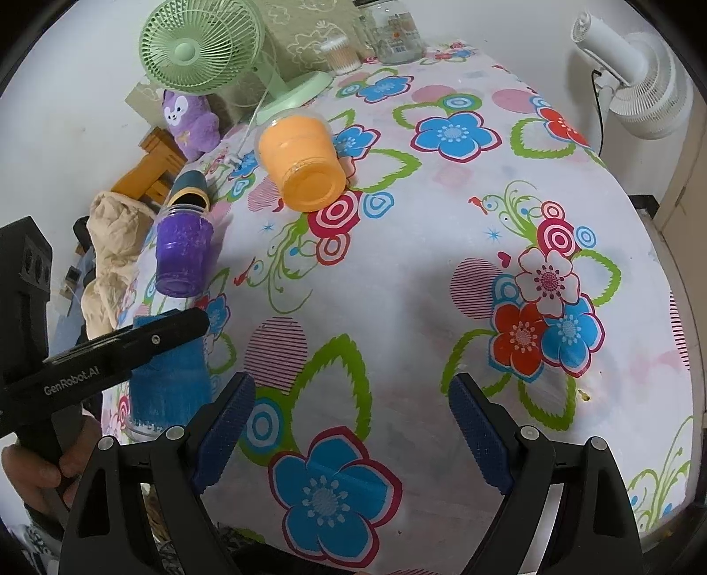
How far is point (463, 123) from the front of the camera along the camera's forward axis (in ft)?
0.650

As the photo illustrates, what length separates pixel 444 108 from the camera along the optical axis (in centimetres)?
21.8

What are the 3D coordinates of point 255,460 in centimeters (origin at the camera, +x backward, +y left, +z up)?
(-15.5, 6.5, -10.8)

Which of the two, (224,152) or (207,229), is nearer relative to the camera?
(207,229)

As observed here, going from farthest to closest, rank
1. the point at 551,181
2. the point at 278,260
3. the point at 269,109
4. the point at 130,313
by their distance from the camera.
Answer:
1. the point at 269,109
2. the point at 130,313
3. the point at 278,260
4. the point at 551,181

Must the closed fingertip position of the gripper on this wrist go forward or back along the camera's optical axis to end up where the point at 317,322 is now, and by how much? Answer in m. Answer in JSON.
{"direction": "forward", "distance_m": 0.049}

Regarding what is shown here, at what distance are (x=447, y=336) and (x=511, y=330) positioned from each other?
0.036 meters

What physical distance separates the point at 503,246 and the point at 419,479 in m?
0.139

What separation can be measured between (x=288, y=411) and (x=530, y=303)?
6.21 inches

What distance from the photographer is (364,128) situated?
0.254 meters

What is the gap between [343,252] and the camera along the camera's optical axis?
0.628ft

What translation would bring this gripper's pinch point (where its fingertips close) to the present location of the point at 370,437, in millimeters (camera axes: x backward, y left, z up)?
(-5, -10, -36)

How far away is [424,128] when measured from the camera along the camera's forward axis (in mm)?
215

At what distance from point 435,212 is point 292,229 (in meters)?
0.120

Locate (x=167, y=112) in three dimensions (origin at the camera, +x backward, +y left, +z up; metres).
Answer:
(-0.402, 0.424, 0.438)

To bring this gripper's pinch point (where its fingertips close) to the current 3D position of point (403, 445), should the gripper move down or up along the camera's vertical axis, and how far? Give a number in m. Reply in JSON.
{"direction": "down", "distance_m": 0.037}

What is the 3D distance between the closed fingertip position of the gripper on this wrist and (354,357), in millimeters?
29

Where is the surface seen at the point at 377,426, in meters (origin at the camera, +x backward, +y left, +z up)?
(-0.135, -0.014, -0.067)

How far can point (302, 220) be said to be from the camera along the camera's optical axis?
0.227 m

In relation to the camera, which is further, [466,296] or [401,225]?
[401,225]

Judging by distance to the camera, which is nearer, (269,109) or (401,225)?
(401,225)

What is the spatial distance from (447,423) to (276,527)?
0.430ft

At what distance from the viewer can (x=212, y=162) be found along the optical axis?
437 millimetres

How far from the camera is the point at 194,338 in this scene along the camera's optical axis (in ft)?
0.476

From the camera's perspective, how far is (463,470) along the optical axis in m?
0.107

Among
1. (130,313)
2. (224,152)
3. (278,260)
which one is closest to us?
(278,260)

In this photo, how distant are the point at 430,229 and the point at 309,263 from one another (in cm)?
9.1
